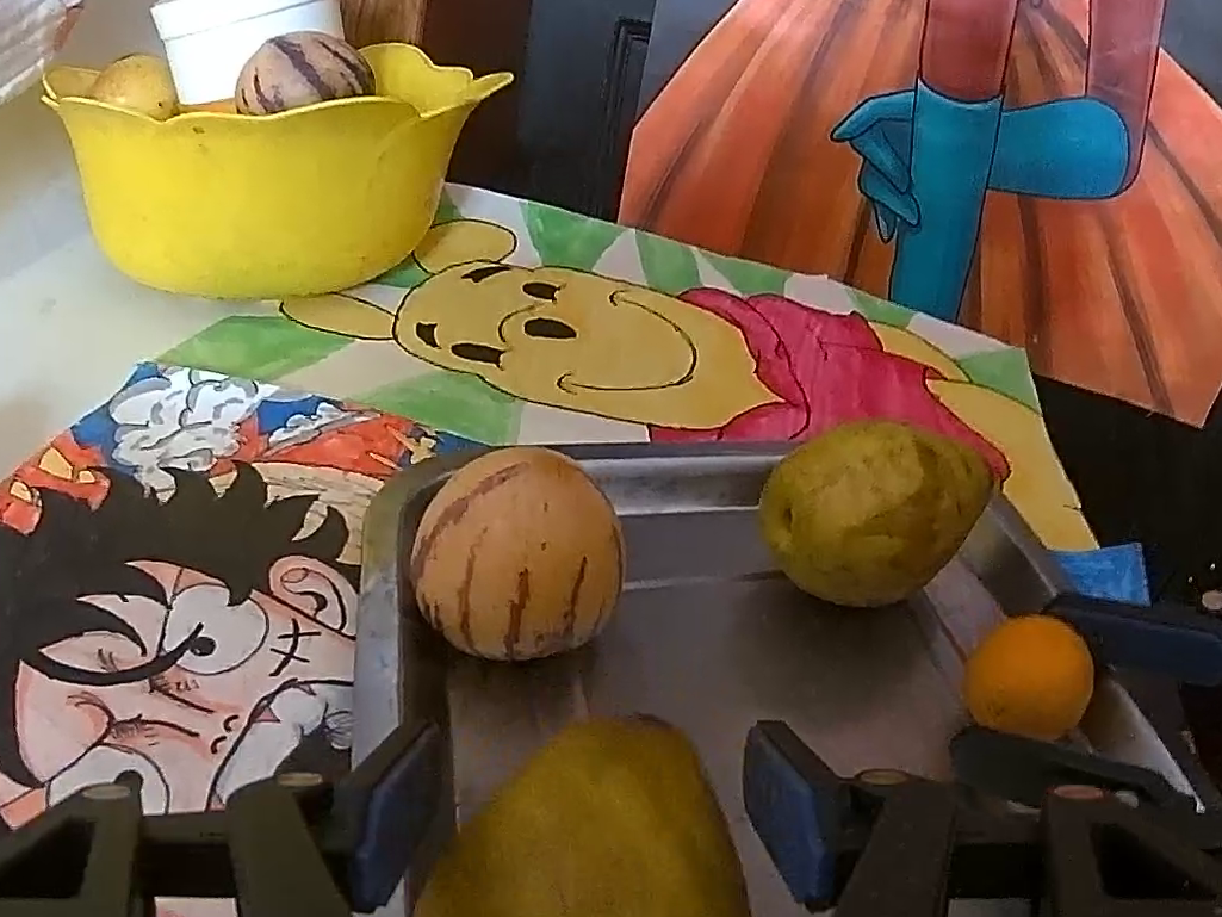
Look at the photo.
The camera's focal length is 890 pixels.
Question: Is the yellow round fruit located at column 515, row 544 too wide for the robot's fingers, which open to 70 millimetres?
Answer: No.

Question: To reach the yellow round fruit located at column 515, row 544, which way would the small orange located at column 1033, row 674 need to slide across the image, right or left?
Answer: Left.

Question: Toward which side of the frame must the yellow bowl located at column 211, row 200 be moved to get to the yellow round fruit located at column 515, row 544? Say left or right.
Answer: Right.

Question: Depth from the camera, the yellow bowl located at column 211, row 200 as reference: is the small orange located at column 1033, row 674 closer or farther?
Answer: Closer.

